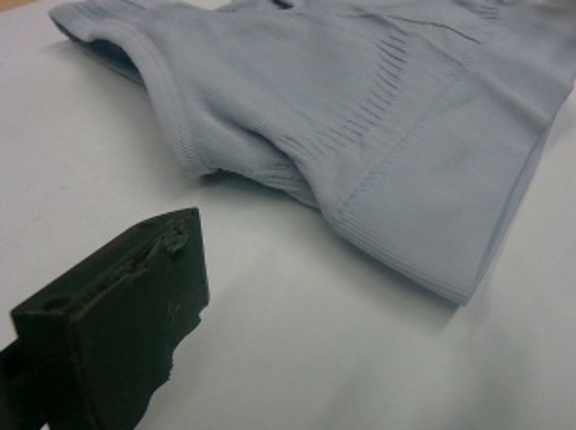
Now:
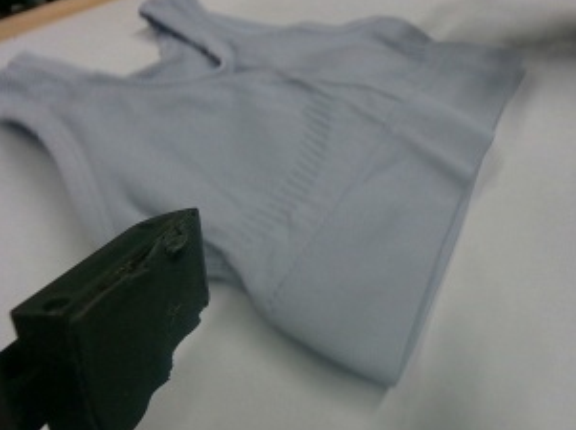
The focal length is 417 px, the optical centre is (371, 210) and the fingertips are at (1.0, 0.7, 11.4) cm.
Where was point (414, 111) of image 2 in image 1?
[491, 54]
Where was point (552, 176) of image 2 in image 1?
out of view
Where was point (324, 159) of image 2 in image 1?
[398, 90]
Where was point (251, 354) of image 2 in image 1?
[316, 262]
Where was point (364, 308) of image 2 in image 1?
[434, 230]
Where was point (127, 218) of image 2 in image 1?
[202, 122]
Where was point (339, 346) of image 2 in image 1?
[409, 262]
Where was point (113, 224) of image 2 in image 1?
[190, 125]
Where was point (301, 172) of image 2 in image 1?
[374, 99]
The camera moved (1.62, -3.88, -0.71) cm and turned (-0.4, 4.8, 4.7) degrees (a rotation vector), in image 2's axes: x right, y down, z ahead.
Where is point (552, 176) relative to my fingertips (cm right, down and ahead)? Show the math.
Same point in image 1: out of view, so can't triangulate
Estimated depth: about 25.6 cm
Right of the camera = (x - centre x) * depth / focal length = (552 - 371) * 25.6 / 417 = 11.1 cm
Down from the camera = (y - centre y) * depth / focal length = (176 - 210) * 25.6 / 417 = -2.1 cm
From the fingertips = (right, down, depth) - fingertips = (11.1, -2.1, 25.6) - (1.0, 0.7, 11.4) = (10.1, -2.8, 14.2) cm
Between the fingers? no
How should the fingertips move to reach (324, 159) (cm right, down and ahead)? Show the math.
Same point in image 1: (398, 90)
Lens distortion: small
Corrected for the turn = (398, 90) rotated by (0.4, -4.8, -4.7) degrees = (353, 87)
Parallax in y = 87 - 159 = -72 px
Pixels from centre = 87 - 210 = -123 px
Depth = (focal length * move down - pixels from centre * move ahead) / parallax = (417 * (-3.88) - (-123) * (-0.71)) / (-72) = (-1617.96 - 87.33) / (-72) = -1705.29 / (-72) = 23.7 cm
Right of the camera = (x - centre x) * depth / focal length = (324 - 371) * 23.7 / 417 = -2.7 cm
Down from the camera = (y - centre y) * depth / focal length = (159 - 210) * 23.7 / 417 = -2.9 cm
From the fingertips = (right, down, depth) - fingertips = (-2.7, -2.9, 23.7) - (1.0, 0.7, 11.4) = (-3.7, -3.6, 12.3) cm
Between the fingers? no
